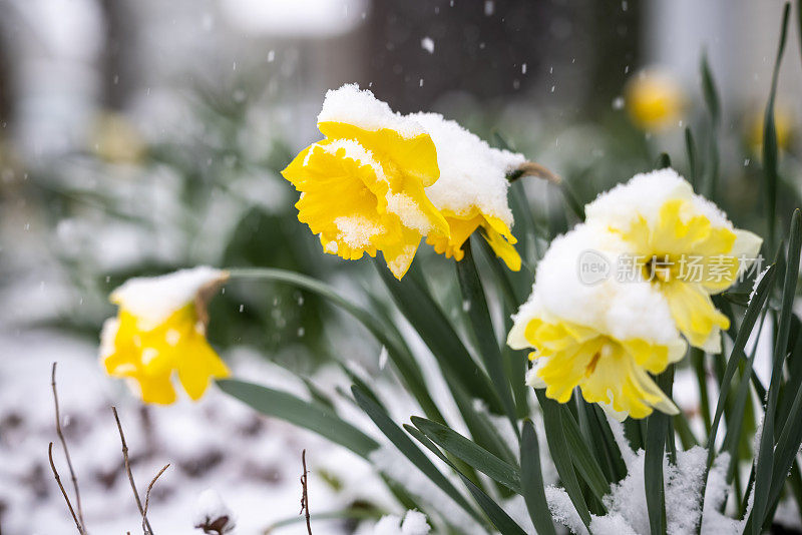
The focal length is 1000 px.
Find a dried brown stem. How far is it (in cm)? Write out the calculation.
Location: (64, 447)
Edges: (54, 363), (84, 529)
Span in the image = sqrt((84 - 54)^2 + (529 - 363)^2) = 169 px
Real span: about 8.5 cm
Distance = focal length * real span / span in the image = 1000 * 8.5 / 169 = 50.3 cm
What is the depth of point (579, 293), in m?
0.389
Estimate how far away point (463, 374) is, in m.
0.571
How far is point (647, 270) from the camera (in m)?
0.410
